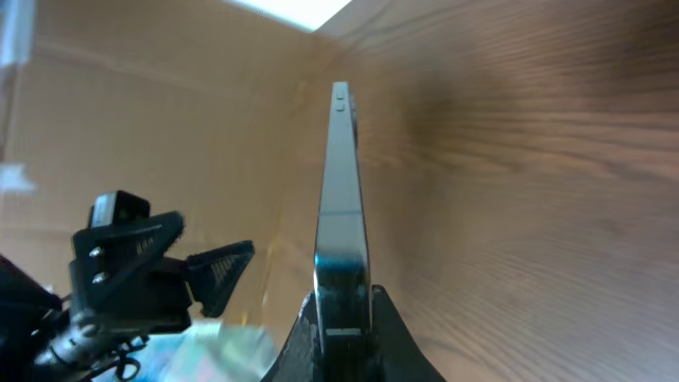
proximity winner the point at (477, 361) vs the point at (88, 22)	The point at (477, 361).
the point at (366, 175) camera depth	54.2 cm.
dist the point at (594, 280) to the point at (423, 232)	18.3 cm.
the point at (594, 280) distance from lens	24.2 cm.
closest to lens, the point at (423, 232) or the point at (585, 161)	The point at (585, 161).
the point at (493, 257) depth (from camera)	31.8 cm.
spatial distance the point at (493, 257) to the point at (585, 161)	11.1 cm.
